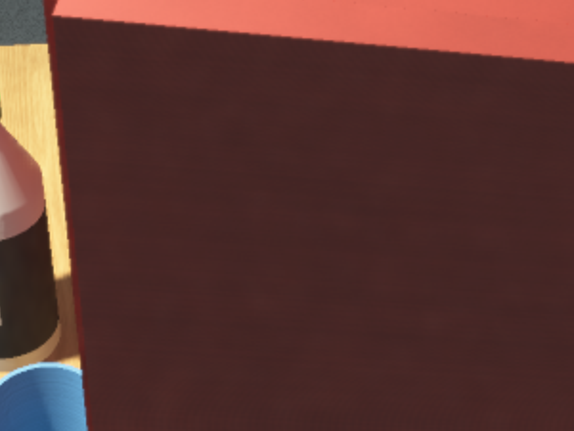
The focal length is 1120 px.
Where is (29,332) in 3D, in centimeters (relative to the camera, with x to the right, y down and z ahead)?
(-17.0, 7.7, 76.9)

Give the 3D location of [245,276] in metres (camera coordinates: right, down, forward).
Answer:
(-0.010, 0.014, 0.268)

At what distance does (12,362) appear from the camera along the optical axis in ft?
2.564

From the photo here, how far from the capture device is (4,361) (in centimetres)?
77.9

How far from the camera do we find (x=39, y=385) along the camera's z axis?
690mm

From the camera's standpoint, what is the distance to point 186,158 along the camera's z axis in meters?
0.244

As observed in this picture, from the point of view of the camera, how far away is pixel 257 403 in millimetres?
300

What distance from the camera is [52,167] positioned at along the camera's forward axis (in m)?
0.943

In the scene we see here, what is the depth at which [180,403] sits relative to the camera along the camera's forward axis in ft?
0.990

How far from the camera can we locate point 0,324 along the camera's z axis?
0.754 m

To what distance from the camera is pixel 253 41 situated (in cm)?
22.2

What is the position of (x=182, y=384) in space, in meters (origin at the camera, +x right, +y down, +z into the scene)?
(-0.027, 0.044, 0.296)
